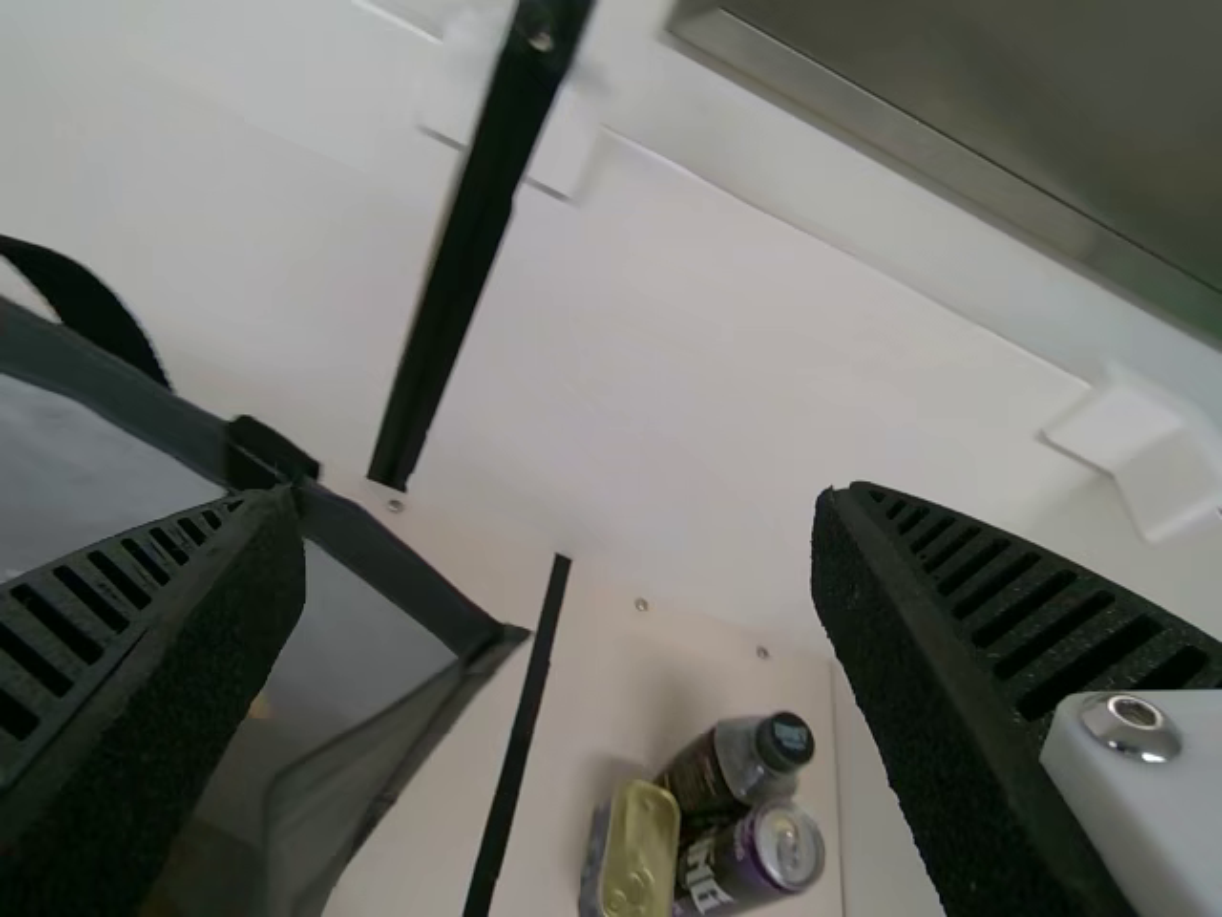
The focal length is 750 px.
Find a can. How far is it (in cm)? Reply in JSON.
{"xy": [766, 858], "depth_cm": 47.5}
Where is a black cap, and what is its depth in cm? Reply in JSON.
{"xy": [783, 734], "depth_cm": 52.1}
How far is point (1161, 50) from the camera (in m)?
0.522
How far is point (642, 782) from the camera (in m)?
0.582
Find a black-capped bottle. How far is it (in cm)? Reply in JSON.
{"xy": [745, 763], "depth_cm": 53.2}
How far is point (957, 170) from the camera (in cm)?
60.0
